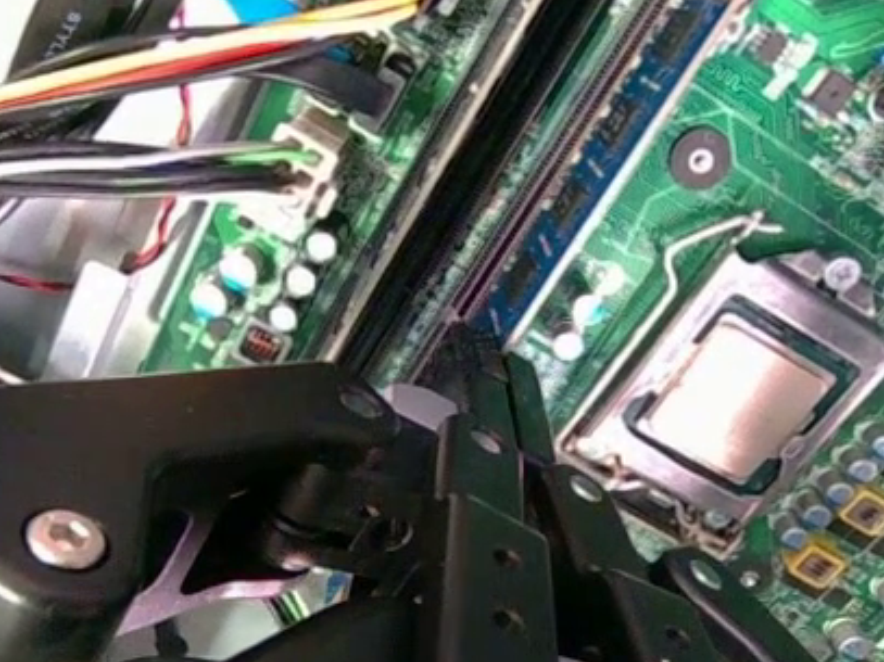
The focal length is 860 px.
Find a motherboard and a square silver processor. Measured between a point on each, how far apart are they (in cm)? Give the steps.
Motherboard: at (793, 242), depth: about 17.5 cm
Square silver processor: at (739, 370), depth: about 18.4 cm
Difference across the image: about 2.7 cm
Depth difference = 18.4 - 17.5 = 0.9 cm
Straight-line distance = sqrt(difference across the image^2 + depth difference^2) = sqrt(2.7^2 + 0.9^2) = 2.8 cm
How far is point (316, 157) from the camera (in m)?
0.152
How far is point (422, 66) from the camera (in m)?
0.162
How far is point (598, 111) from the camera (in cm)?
16.4
